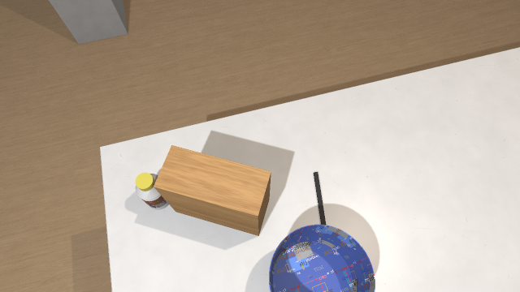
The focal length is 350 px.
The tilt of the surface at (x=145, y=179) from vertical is 90°.
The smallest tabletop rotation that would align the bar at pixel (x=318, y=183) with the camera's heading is 4°.
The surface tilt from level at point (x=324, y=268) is 0°.
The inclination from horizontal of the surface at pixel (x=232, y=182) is 0°.
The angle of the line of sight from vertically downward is 25°.
